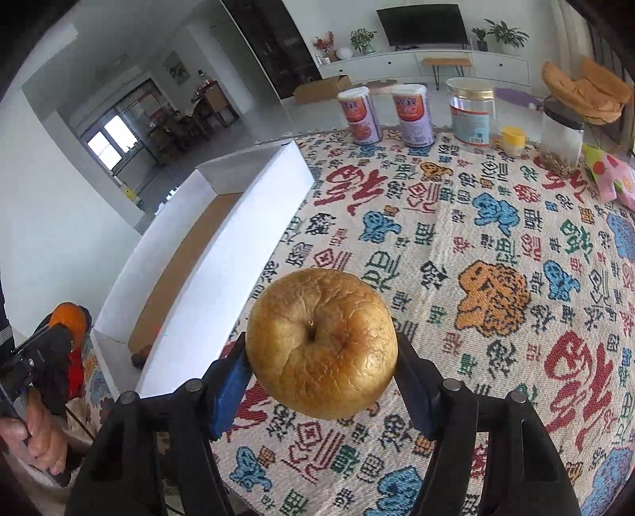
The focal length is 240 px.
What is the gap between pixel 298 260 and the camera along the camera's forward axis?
34.3cm

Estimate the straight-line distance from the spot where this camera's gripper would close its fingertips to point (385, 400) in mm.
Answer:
127

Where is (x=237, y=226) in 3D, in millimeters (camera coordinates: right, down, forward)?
(-109, -60, 300)

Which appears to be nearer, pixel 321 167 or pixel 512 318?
pixel 512 318

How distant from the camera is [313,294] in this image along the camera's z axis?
0.315 ft

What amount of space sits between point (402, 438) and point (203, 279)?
10.75 inches

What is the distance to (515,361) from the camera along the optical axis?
169 millimetres

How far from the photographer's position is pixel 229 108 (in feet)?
10.822

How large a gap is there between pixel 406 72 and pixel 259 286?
268.3cm

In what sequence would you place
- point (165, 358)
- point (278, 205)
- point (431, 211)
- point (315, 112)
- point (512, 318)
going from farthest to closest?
point (315, 112) → point (278, 205) → point (431, 211) → point (165, 358) → point (512, 318)

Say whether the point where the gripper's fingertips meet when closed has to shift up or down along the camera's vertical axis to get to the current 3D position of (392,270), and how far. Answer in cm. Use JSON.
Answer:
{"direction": "up", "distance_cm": 4.0}

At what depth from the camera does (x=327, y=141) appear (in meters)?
0.519

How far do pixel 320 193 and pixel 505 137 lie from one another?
35.5 cm

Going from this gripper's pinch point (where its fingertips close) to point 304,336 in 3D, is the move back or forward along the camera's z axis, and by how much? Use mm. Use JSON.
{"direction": "back", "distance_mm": 38}

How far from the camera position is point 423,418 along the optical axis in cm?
6.6

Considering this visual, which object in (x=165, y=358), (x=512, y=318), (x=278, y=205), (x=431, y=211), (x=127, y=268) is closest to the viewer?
(x=512, y=318)

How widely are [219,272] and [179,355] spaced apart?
0.116 meters

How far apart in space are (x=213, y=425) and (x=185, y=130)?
4749 mm

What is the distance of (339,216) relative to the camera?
0.359m

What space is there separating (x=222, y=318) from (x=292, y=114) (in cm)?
278.9

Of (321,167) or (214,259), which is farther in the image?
(321,167)

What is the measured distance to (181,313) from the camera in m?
0.246

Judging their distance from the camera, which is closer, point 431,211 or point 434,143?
point 431,211

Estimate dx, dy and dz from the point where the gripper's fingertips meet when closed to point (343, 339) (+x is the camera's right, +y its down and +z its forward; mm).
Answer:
(7, -12, -44)

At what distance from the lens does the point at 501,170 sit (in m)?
0.290

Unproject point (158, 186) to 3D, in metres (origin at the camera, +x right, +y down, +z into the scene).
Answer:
(-2.569, -1.367, 3.078)

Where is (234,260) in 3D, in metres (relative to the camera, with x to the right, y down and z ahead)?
(-0.114, -0.017, 0.306)
